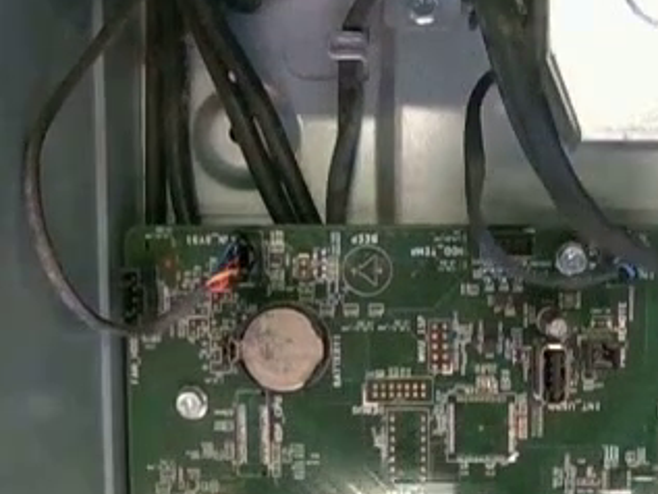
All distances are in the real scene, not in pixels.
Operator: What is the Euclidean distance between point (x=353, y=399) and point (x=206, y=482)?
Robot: It comes to 43 mm.
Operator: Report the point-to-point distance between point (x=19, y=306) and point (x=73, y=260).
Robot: Close to 24 mm.
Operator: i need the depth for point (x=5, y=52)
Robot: That's 170 mm.
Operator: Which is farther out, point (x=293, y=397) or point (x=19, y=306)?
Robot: Point (x=293, y=397) is deeper.
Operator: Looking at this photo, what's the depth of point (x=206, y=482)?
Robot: Depth: 213 mm.
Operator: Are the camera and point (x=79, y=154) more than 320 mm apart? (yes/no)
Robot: No
